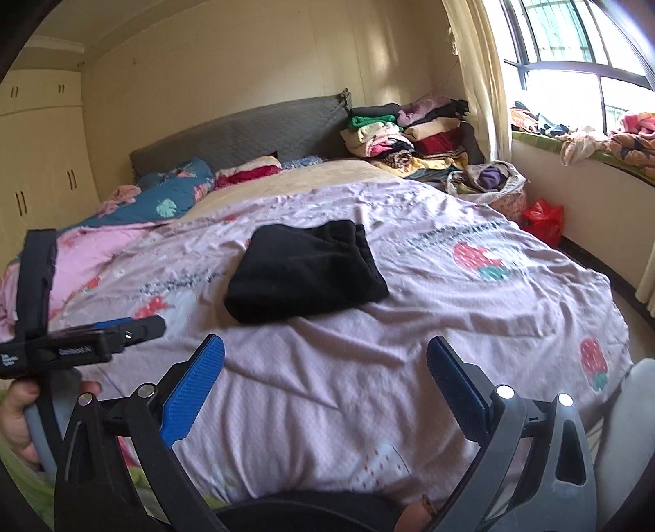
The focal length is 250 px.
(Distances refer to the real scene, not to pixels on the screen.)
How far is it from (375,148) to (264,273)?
1.593m

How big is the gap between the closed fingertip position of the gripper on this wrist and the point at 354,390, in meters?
0.117

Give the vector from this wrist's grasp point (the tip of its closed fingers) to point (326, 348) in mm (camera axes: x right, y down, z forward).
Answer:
(0, 48, 126)

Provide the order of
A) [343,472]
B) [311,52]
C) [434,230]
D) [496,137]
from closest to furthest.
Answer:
[343,472] < [434,230] < [496,137] < [311,52]

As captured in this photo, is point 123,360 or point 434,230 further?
point 434,230

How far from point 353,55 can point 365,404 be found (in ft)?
9.088

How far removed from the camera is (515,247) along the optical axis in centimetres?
35.4

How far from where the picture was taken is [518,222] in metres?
1.179

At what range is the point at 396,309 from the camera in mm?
283

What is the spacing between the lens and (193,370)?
0.266ft

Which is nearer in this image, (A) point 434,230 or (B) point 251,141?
(A) point 434,230

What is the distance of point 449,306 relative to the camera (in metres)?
0.265

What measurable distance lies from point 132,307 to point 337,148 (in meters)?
2.018

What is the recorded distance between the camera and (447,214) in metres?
0.514

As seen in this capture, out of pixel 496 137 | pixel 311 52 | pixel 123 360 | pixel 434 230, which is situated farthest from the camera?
pixel 311 52

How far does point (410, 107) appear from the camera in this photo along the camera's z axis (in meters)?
1.645

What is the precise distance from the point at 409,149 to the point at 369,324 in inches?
65.24

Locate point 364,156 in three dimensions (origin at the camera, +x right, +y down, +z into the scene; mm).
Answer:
(288, -818, 1702)

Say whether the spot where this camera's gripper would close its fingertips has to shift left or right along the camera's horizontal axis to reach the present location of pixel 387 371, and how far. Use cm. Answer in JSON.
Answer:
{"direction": "right", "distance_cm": 5.9}

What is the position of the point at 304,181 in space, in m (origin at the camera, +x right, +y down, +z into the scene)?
(-0.109, -0.457, 1.259)

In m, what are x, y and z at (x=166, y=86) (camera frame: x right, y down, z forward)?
(-1.602, -1.840, 1.640)

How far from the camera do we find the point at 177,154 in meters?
1.835

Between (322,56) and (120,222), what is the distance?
228.0cm

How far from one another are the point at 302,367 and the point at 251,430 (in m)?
0.084

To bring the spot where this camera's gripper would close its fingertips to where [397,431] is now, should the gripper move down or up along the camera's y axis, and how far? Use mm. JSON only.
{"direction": "down", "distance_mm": 102}

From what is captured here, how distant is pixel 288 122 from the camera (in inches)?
74.56

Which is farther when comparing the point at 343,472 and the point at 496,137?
the point at 496,137
